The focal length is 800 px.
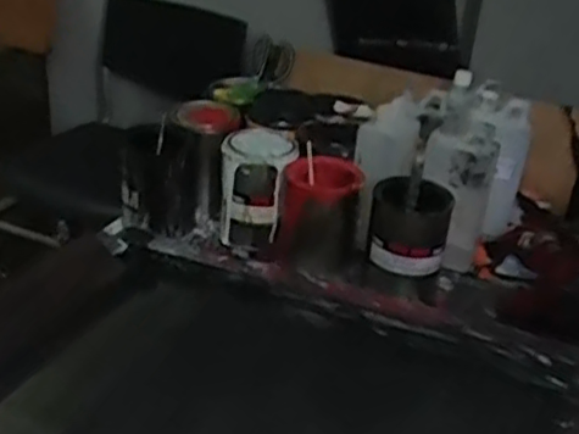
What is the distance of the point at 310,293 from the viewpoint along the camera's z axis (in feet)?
3.183

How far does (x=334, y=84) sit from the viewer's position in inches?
50.99

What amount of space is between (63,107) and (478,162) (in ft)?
3.193

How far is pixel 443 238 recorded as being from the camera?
3.389 ft

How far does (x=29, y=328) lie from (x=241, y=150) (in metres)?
0.353

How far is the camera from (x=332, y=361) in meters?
0.920

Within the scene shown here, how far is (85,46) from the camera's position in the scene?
1.595 metres

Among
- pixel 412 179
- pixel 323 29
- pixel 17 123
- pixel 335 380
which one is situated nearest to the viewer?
pixel 335 380

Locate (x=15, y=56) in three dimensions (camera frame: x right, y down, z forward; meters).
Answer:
(-0.537, -0.314, 1.581)

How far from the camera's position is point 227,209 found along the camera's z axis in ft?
3.637

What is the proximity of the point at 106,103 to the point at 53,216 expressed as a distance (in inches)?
12.50

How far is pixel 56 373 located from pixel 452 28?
73.0cm

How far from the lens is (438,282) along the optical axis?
3.531 ft

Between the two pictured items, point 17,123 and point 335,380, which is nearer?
point 335,380

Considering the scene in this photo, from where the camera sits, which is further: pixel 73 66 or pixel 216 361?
pixel 73 66

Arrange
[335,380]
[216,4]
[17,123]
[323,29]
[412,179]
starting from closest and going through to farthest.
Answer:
[335,380] → [412,179] → [323,29] → [216,4] → [17,123]

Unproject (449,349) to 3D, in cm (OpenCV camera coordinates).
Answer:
(18.0, 14.9, 89.0)

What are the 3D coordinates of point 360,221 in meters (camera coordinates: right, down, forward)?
(0.090, 0.005, 1.016)

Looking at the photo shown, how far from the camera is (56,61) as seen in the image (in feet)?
5.391

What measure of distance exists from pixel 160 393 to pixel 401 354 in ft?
0.937

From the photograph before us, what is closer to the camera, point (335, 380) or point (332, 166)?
point (335, 380)

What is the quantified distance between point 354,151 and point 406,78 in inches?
6.61

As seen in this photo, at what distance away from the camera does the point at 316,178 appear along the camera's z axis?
105.3 cm
